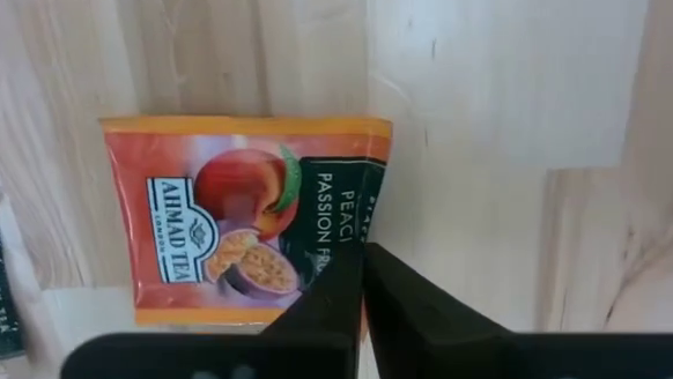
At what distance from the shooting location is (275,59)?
3.79 inches

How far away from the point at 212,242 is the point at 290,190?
2.7cm

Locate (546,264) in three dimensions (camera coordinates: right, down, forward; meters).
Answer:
(0.065, 0.023, 0.117)

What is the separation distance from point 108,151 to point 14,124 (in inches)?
1.01

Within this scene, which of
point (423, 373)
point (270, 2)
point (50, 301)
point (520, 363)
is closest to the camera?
point (520, 363)

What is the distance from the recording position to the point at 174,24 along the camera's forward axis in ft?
0.304

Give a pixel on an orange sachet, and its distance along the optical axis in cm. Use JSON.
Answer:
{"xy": [242, 230], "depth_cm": 10.4}

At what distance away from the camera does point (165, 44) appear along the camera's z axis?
0.094 meters

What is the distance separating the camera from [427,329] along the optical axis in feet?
0.197

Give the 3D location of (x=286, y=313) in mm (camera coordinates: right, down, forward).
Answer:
(-9, 21, 65)

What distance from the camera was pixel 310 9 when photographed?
93 mm

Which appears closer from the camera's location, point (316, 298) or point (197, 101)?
point (316, 298)

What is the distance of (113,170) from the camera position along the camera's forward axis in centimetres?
9.7

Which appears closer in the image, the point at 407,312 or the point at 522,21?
the point at 407,312

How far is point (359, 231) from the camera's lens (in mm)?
106

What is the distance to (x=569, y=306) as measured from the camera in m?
0.122

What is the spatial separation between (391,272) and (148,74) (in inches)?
3.12
